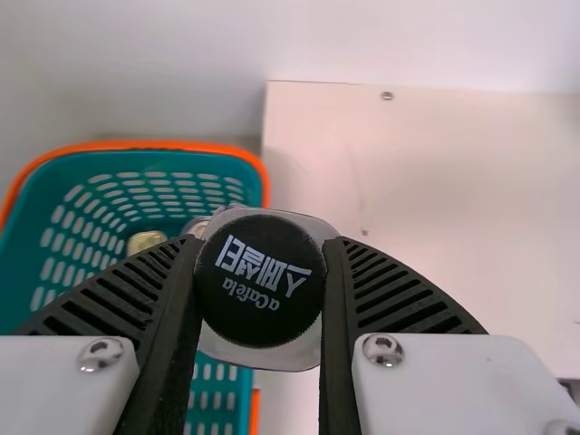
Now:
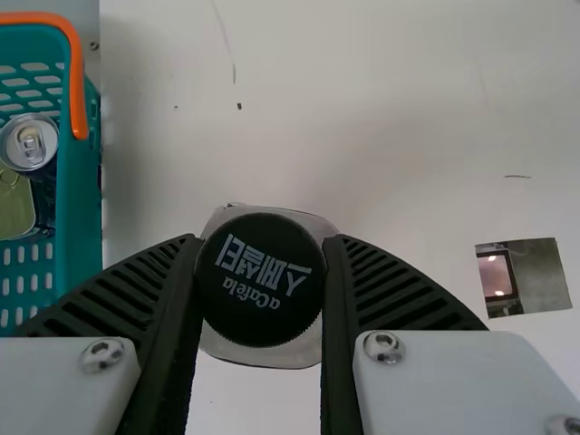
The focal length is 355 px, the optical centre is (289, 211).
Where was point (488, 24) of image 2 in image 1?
[558, 193]
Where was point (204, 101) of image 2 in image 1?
[336, 224]
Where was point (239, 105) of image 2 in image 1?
[363, 231]
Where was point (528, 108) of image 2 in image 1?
out of view
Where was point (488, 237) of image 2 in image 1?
[563, 372]
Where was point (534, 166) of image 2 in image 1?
out of view
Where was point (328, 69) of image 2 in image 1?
[433, 212]
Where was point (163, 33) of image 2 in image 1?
[307, 164]
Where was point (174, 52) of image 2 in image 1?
[315, 180]
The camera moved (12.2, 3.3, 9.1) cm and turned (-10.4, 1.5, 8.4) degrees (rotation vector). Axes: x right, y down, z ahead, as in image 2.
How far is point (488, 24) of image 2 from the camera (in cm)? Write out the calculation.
In image 1: (558, 193)
Lens distortion: small
Without the rotation = (558, 193) rotated by (10.4, -1.5, -8.4) degrees = (543, 89)
Disparity in y = 89 − 24 = 65 px
Pixels from centre = 89 − 211 = -122 px
Depth = (focal length × move down − pixels from centre × move ahead) / disparity = (355 × 3.3 − (-122) × 9.1) / 65 = (1171.5 − (-1110.2)) / 65 = 2281.7 / 65 = 35.1 cm
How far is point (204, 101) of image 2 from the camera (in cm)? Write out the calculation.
In image 1: (336, 224)
Lens distortion: small
Without the rotation = (336, 224) rotated by (10.4, -1.5, -8.4) degrees = (324, 153)
Disparity in x = 324 − 204 = 120 px
Pixels from centre = 324 − 289 = 35 px
Depth = (focal length × move right − pixels from centre × move ahead) / disparity = (355 × 12.2 − 35 × 9.1) / 120 = (4331 − 318.5) / 120 = 4012.5 / 120 = 33.4 cm
